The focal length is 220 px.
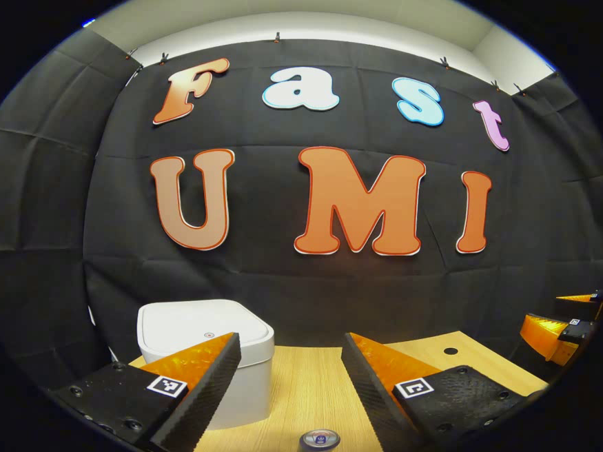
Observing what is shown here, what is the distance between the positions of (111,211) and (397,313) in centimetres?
104.7

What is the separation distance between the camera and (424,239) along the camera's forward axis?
58.1 cm

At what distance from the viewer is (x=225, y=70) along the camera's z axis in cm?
57.2

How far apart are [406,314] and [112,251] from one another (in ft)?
3.390

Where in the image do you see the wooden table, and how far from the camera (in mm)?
[301,371], 523 mm

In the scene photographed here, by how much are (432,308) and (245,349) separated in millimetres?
661

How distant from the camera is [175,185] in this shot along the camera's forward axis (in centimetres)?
57.6

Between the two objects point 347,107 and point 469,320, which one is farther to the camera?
point 469,320

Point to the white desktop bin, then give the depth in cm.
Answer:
(247, 388), 26.2 cm

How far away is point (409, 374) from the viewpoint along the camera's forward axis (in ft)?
0.247

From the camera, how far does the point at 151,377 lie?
5.7 centimetres

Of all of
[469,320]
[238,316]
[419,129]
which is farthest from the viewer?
[469,320]

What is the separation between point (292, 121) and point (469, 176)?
593mm

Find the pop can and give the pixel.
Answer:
[320,439]

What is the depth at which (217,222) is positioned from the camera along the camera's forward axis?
1.861 feet

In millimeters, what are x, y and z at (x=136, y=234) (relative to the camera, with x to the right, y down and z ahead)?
(-537, 27, 578)

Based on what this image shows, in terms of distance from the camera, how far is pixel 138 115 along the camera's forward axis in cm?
55.9

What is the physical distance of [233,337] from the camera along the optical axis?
129 mm

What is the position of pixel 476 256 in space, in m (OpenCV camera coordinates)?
(0.614, 0.114, 0.587)

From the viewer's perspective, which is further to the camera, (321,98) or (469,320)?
(469,320)
